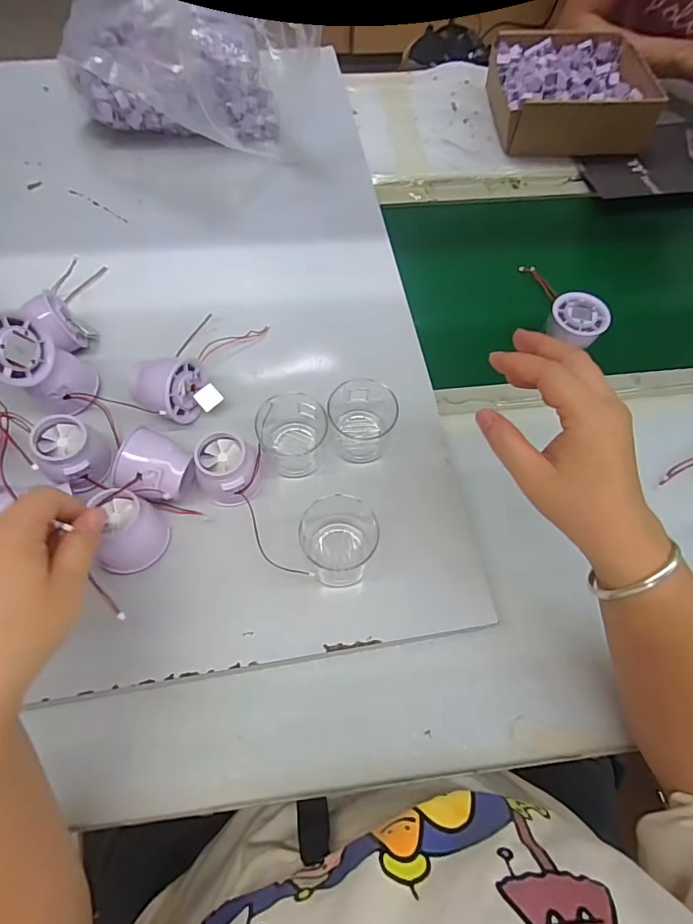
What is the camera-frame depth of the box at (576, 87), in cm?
69.4
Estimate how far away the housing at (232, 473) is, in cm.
38.5
